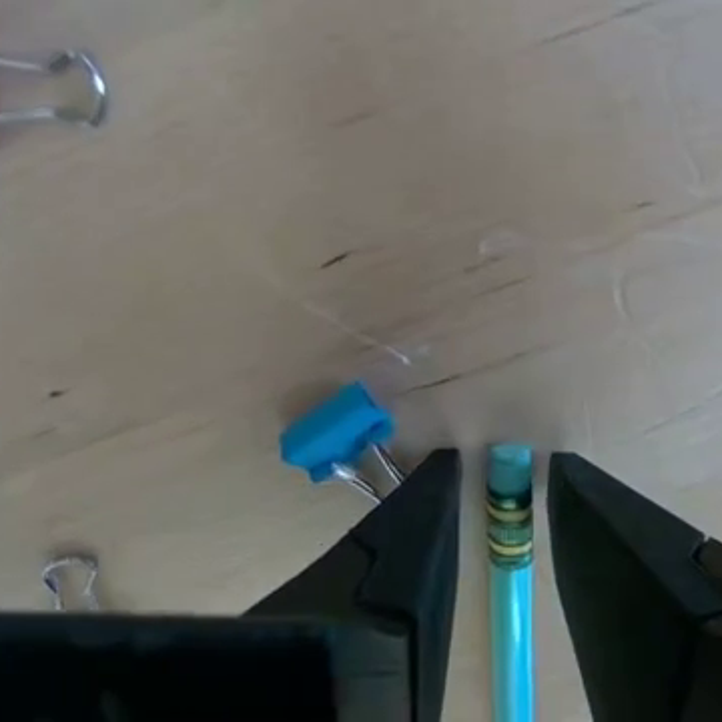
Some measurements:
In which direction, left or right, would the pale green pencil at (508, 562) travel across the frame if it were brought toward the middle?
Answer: Left
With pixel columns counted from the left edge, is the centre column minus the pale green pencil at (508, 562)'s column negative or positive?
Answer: Negative
